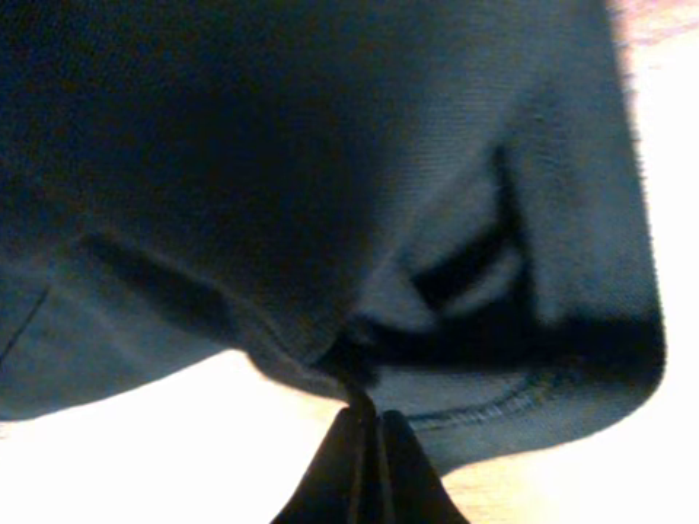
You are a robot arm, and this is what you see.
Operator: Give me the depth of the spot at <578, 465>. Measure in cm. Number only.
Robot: 14.0
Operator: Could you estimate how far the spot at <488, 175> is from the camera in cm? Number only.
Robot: 10.2
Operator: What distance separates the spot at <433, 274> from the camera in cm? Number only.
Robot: 11.5
